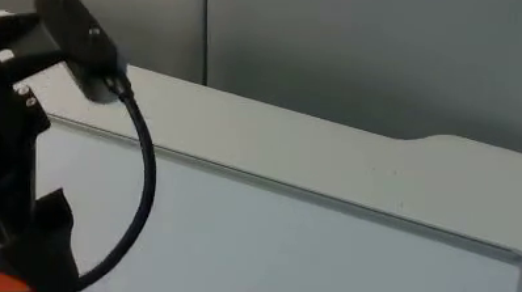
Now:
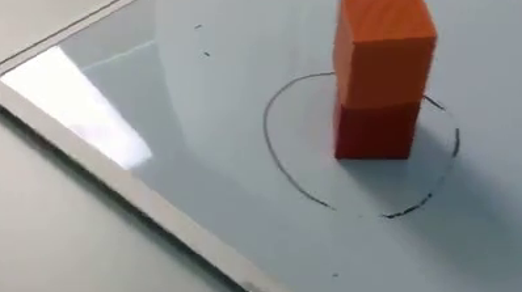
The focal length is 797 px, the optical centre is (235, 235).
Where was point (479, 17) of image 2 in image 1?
[113, 194]
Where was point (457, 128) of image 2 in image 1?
out of view
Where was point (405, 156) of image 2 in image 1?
out of view
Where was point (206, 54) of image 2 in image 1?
out of view
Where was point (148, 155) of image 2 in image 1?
out of view
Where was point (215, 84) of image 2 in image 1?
out of view
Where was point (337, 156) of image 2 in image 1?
out of view
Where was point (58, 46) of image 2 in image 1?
out of view
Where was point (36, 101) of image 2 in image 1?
out of view
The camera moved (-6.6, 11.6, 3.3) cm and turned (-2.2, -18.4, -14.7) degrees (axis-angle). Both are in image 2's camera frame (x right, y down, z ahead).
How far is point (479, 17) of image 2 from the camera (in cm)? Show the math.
In image 1: (113, 194)
Lens distortion: small
Without the rotation = (113, 194) rotated by (2.2, 18.4, 14.7) degrees = (387, 166)
Parallax in y = 166 - 17 = 149 px
Pixels from centre = 166 - 235 = -69 px
Depth = (focal length * move down - pixels from centre * move ahead) / parallax = (797 * 11.6 - (-69) * 3.3) / 149 = (9245.2 - (-227.7)) / 149 = 9472.9 / 149 = 63.6 cm
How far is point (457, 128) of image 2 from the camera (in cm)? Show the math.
In image 1: out of view, so can't triangulate
Depth by eye: about 55.0 cm
